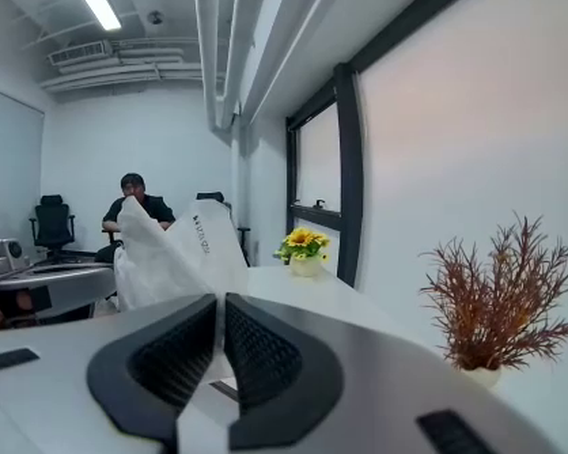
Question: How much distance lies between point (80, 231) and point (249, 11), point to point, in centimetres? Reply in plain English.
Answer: The segment joining point (80, 231) and point (249, 11) has a length of 348.5 centimetres.

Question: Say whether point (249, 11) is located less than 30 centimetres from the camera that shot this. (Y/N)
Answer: N

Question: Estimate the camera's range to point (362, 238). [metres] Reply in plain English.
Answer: The depth of point (362, 238) is 1.200 metres.

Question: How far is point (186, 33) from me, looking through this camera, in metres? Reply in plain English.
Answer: From the lens, point (186, 33) is about 1.814 metres away.

